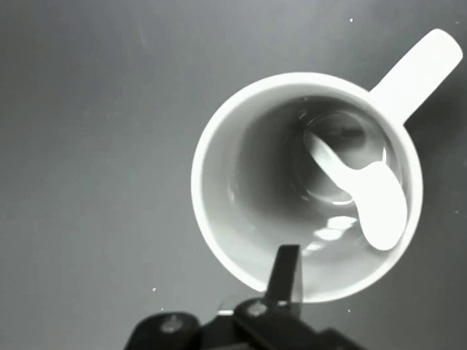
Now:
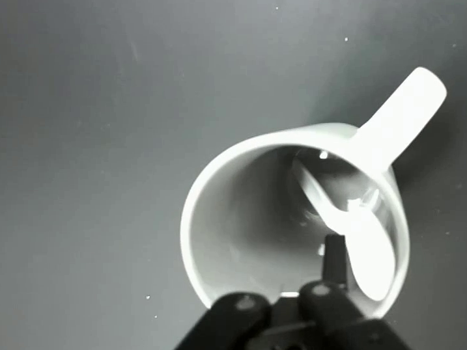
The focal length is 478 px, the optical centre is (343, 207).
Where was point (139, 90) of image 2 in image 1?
[146, 77]
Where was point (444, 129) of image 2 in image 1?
[450, 107]
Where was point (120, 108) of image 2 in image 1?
[127, 96]
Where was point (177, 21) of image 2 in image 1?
[184, 7]
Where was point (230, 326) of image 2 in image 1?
on the gripper
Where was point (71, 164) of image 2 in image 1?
[78, 154]
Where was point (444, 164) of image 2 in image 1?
[451, 142]
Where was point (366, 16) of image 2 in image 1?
out of view
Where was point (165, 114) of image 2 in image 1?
[172, 100]
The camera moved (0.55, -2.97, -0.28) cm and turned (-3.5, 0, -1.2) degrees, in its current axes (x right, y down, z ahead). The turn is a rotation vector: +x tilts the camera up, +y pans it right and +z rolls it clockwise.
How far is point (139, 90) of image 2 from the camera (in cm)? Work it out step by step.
Same point in image 1: (146, 77)
Lens distortion: small
With the camera's turn undone = (146, 77) rotated by (3.5, 0, 1.2) degrees = (145, 41)
Shift in y = 41 - 90 = -49 px
Pixels from centre = 41 - 207 = -166 px
Depth = (focal length * move down - pixels from centre * move ahead) / shift = (478 * (-2.97) - (-166) * (-0.28)) / (-49) = (-1419.66 - 46.48) / (-49) = -1466.14 / (-49) = 29.9 cm
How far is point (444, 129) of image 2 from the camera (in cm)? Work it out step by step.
Same point in image 1: (450, 107)
Lens distortion: small
With the camera's turn undone = (450, 107) rotated by (3.5, 0, 1.2) degrees = (454, 78)
Shift in y = 78 - 129 = -51 px
Pixels from centre = 78 - 207 = -129 px
Depth = (focal length * move down - pixels from centre * move ahead) / shift = (478 * (-2.97) - (-129) * (-0.28)) / (-51) = (-1419.66 - 36.12) / (-51) = -1455.78 / (-51) = 28.5 cm
